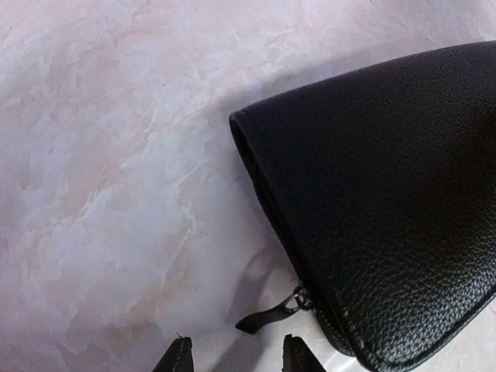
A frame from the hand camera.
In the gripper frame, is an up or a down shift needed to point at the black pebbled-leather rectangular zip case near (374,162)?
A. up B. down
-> A.
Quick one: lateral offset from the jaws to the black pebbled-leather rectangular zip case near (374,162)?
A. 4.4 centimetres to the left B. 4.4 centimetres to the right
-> B.
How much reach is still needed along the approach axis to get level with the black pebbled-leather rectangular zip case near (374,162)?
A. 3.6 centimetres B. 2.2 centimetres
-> B.
